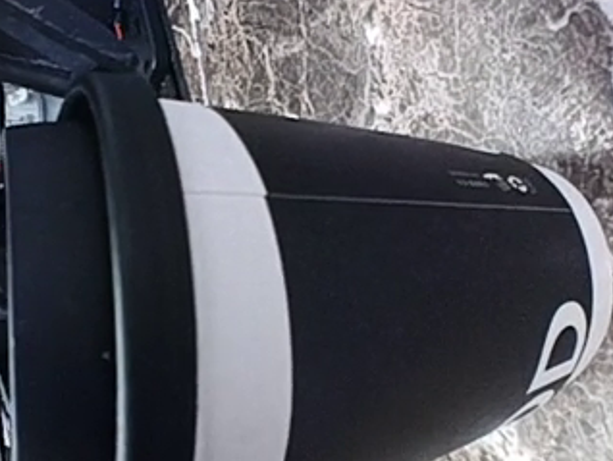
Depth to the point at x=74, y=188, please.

The point at x=74, y=188 lies at roughly 84 mm from the camera.

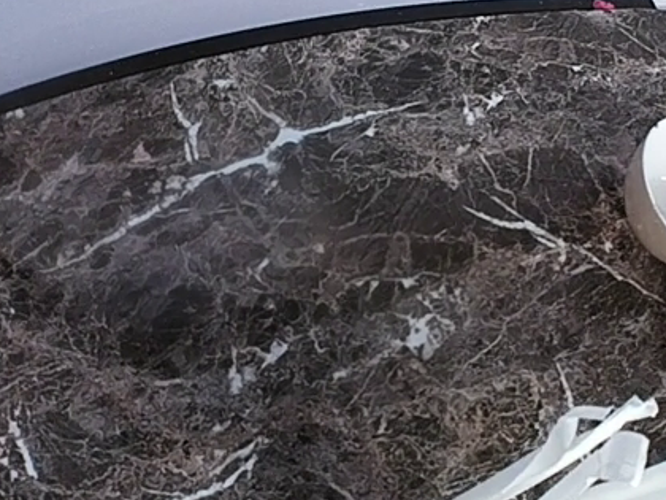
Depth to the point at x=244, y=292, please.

The point at x=244, y=292 lies at roughly 336 mm from the camera.

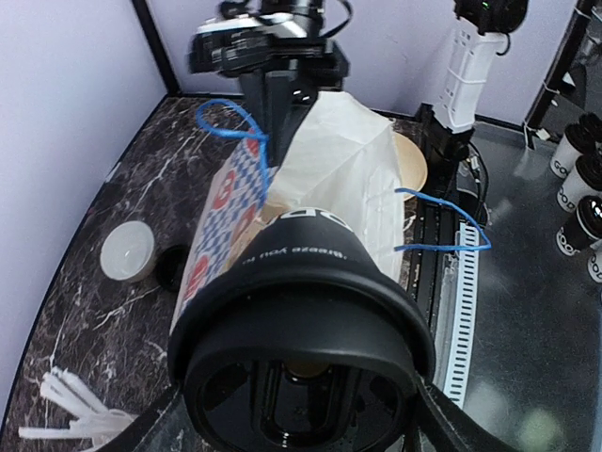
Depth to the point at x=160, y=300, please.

The point at x=160, y=300 lies at roughly 542 mm from the camera.

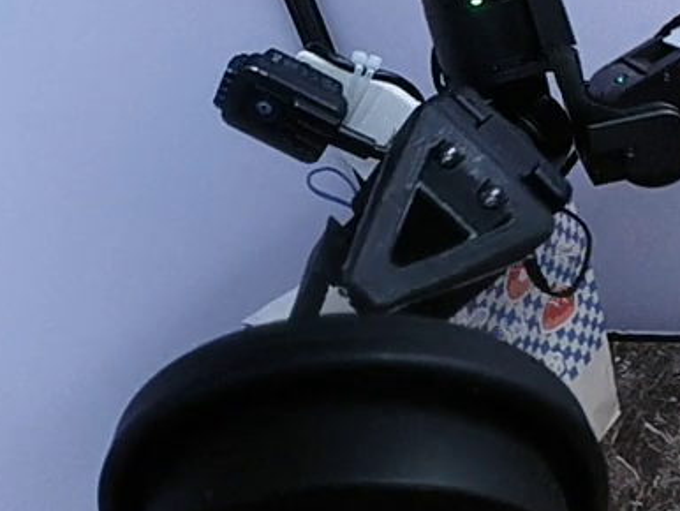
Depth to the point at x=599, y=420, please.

The point at x=599, y=420 lies at roughly 572 mm from the camera.

